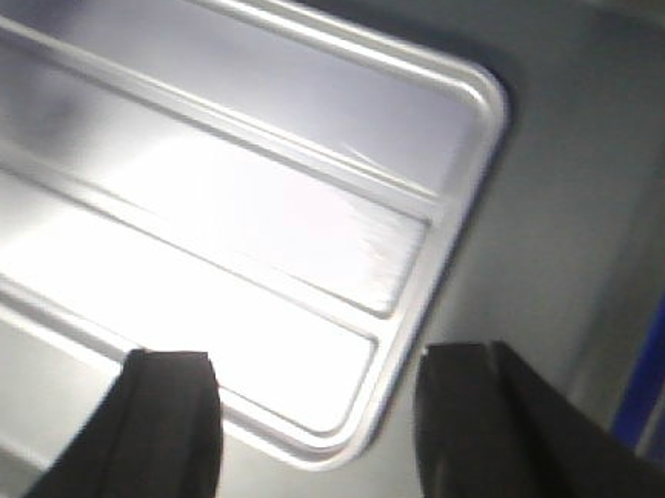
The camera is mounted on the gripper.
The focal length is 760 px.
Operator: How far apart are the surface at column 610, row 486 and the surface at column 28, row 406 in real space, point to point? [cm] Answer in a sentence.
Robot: I'd say 25.1cm.
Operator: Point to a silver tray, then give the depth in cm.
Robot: column 171, row 152, 28.3cm
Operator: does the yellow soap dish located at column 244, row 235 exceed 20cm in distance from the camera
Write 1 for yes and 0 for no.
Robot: I don't see a yellow soap dish.
